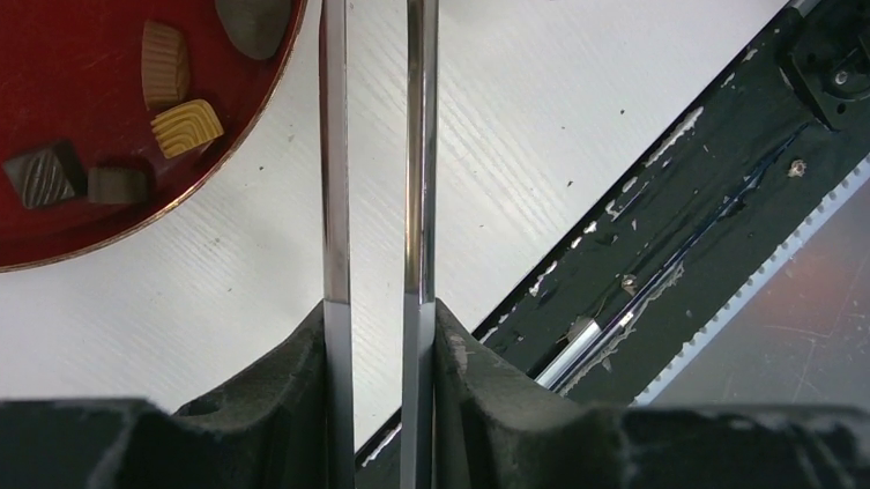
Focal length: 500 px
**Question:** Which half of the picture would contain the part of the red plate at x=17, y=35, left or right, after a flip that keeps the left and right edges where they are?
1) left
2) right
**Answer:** 1) left

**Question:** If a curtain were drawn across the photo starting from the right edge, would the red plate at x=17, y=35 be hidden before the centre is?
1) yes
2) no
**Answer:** 2) no

